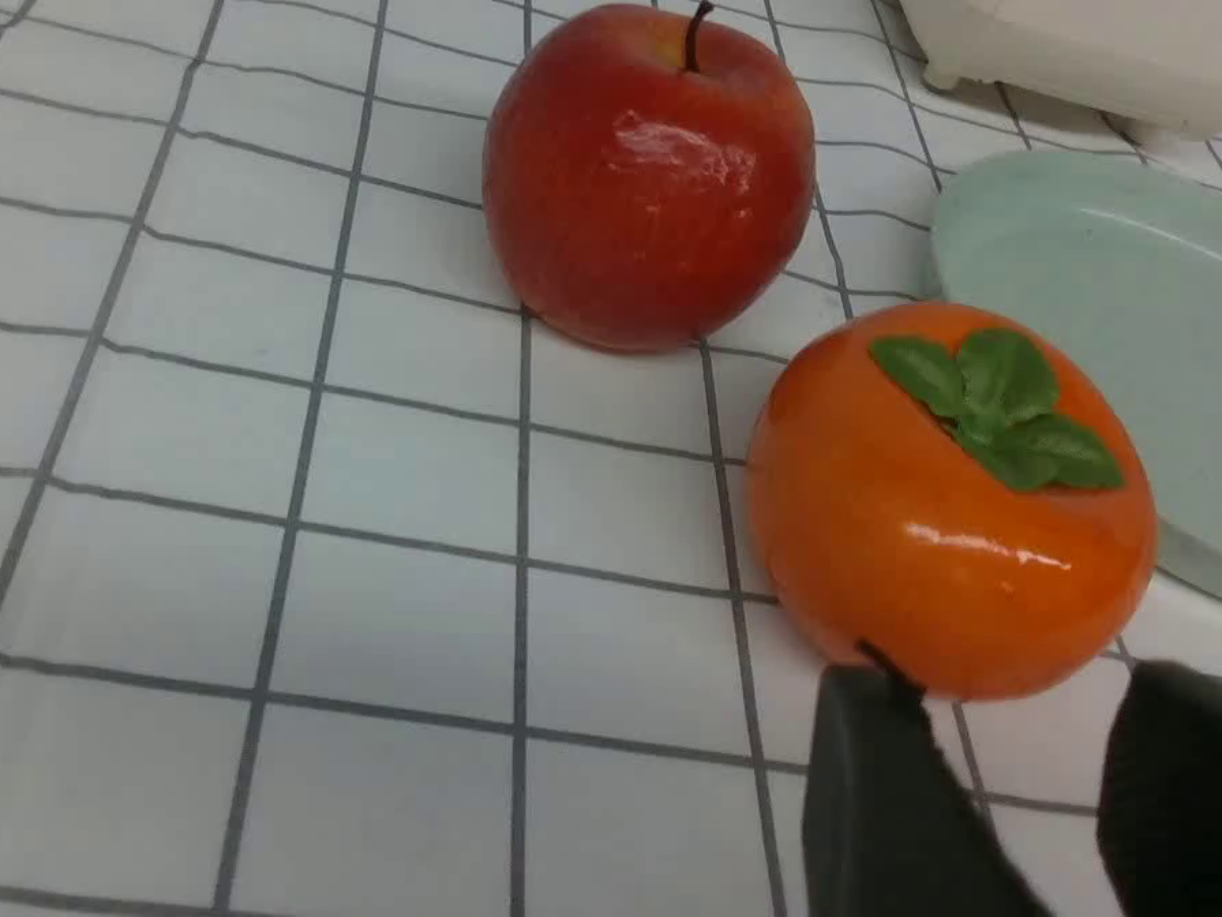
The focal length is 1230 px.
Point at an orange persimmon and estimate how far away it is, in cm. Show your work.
Position in the image: (952, 505)
Edge pixels: (752, 438), (1153, 560)
Span in the image = √((1153 - 752)² + (560 - 438)²) = 419 px
Physical span ≈ 7.8 cm
Distance from the camera = focal length × physical span / span in the image = 1230 × 7.8 / 419 = 22.9 cm
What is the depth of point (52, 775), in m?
0.196
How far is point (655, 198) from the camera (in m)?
0.260
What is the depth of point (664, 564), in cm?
26.3
